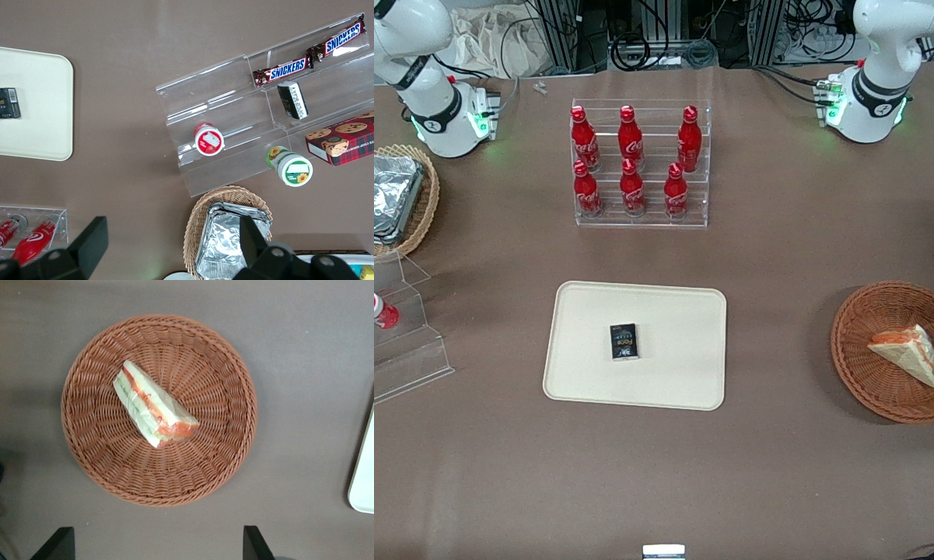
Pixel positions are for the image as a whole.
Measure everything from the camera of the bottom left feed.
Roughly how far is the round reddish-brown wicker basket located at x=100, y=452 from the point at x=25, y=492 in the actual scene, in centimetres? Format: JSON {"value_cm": 16}
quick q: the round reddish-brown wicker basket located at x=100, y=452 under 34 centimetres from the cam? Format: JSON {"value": false}
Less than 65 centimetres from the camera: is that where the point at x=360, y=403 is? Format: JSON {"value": true}
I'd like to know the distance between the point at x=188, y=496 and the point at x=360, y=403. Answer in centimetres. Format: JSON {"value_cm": 34}
